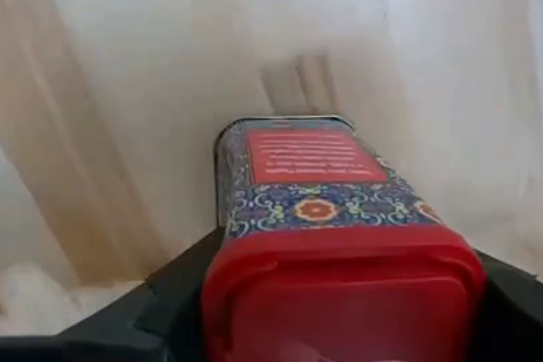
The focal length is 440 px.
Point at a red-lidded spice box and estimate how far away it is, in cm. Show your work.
Position in the image: (318, 214)
Edge pixels: (213, 263), (478, 263)
Size in the image = 478 - 213 = 265 px
True size: about 4.2 cm
Depth = focal length * true size / size in the image = 440 * 4.2 / 265 = 7.0 cm
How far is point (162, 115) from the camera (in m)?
0.136
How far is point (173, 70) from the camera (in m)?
0.132
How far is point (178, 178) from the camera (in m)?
0.144
